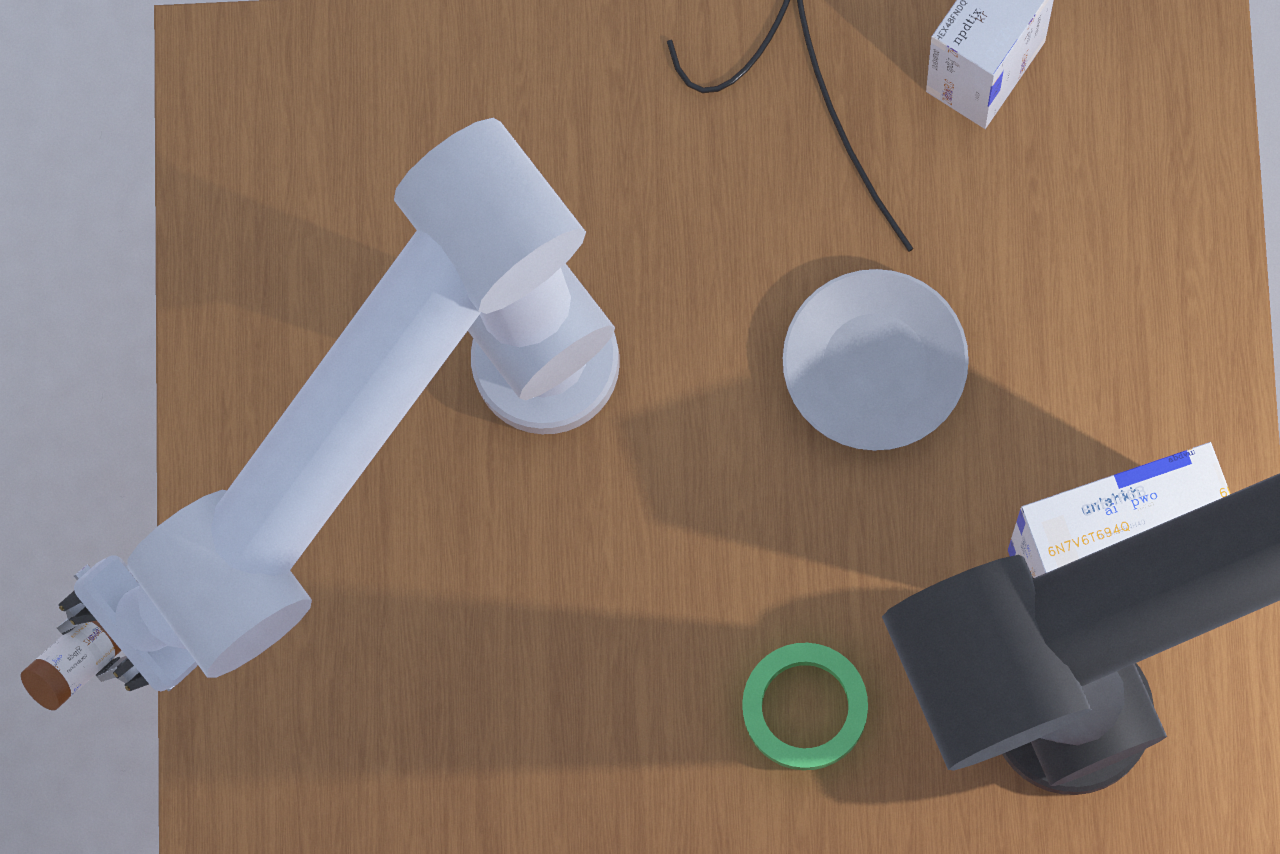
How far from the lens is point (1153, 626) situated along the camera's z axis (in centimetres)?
244.6

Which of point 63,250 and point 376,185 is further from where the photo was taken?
point 63,250

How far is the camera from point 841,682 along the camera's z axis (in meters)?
3.130

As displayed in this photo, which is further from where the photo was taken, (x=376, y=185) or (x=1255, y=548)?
(x=376, y=185)

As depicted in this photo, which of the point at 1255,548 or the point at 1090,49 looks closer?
the point at 1255,548

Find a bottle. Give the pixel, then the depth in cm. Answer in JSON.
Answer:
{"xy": [68, 664], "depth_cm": 297.2}

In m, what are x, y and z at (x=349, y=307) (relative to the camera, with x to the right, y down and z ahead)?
(-0.263, -0.108, 3.236)

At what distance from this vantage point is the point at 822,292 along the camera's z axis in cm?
319.4

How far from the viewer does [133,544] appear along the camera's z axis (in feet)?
13.553

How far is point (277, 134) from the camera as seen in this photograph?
327.2cm

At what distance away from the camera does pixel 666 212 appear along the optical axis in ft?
10.626

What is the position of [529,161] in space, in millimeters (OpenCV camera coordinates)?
(-83, -200, 2695)

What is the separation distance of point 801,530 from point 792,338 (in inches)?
6.74

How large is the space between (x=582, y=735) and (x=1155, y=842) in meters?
0.508

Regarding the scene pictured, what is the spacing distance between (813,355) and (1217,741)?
0.492 meters

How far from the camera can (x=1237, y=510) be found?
2472 mm

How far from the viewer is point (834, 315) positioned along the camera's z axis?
10.508ft

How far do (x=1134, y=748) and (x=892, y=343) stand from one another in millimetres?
449
